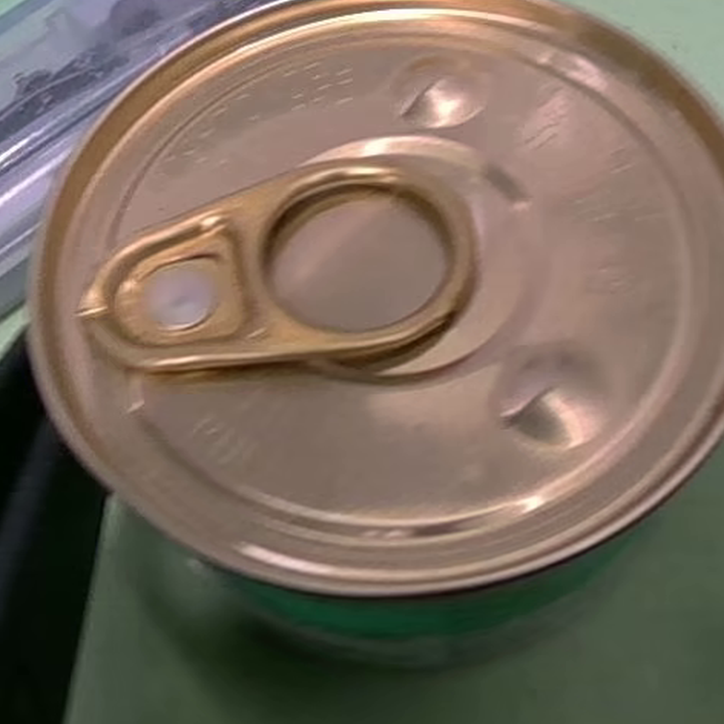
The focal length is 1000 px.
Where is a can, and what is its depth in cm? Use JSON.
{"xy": [405, 290], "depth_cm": 9.4}
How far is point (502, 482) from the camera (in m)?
0.085
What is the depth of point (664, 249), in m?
0.095
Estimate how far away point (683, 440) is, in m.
0.086
